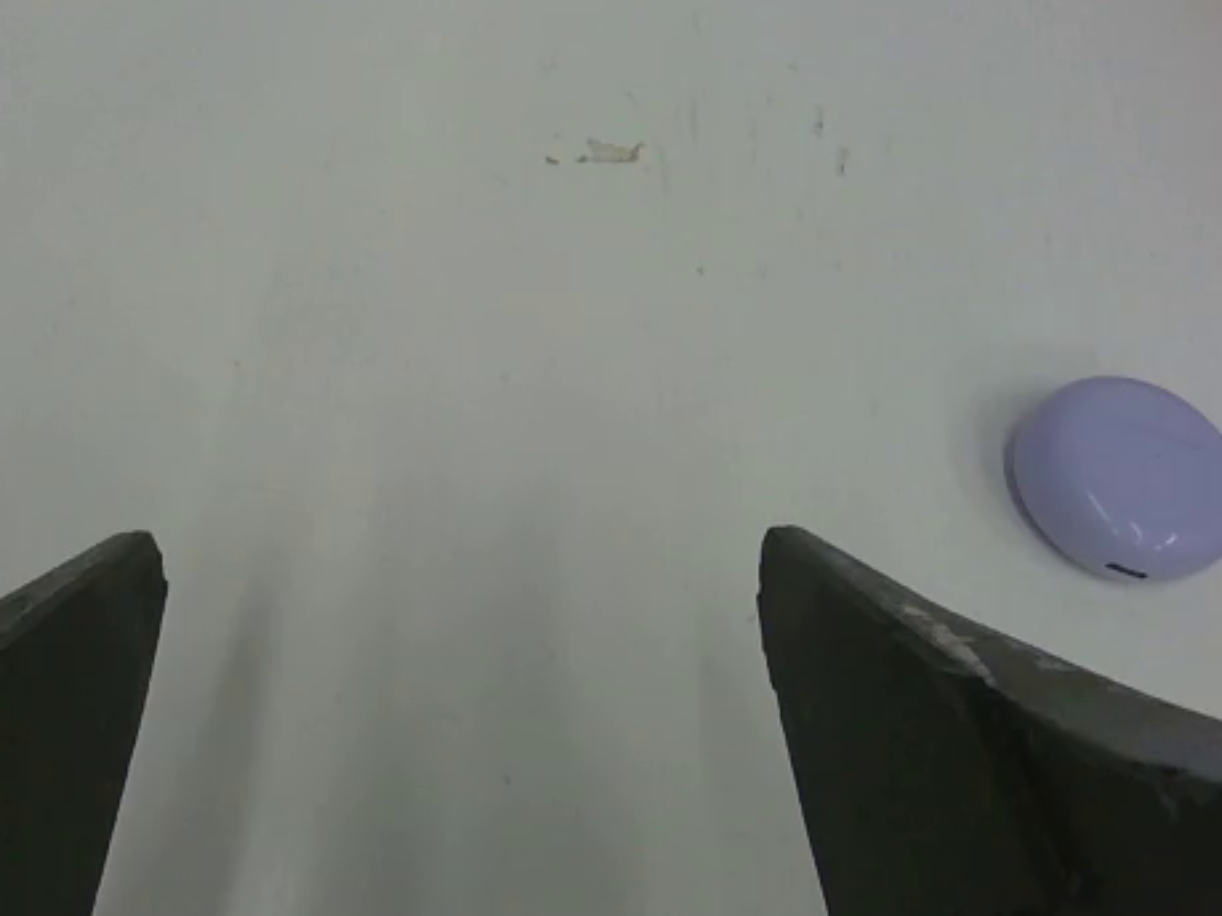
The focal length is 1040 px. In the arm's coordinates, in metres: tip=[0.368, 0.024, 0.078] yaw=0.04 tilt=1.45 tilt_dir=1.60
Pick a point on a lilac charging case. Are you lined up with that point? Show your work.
Lilac charging case: pixel (1124, 472)
Spot straight below the gripper: (431, 700)
Gap right in the image: about 0.152 m
Gap up in the image: about 0.048 m
Image right, in the arm's axes = (cos(yaw), sin(yaw)) = (cos(0.04), sin(0.04)) = (0.999, 0.040)
Image up, in the arm's axes = (-sin(yaw), cos(yaw)) = (-0.040, 0.999)
Move = gap right * image right + gap up * image up = 0.152 * (0.999, 0.040) + 0.048 * (-0.040, 0.999) = (0.150, 0.054) m
Target = tip + move = (0.368, 0.024) + (0.150, 0.054) = (0.518, 0.078) m
Length of the move = sqrt(0.150^2 + 0.054^2) = 0.159 m
Lined up (within 0.02 m)? 0.159 >= 0.02, so no
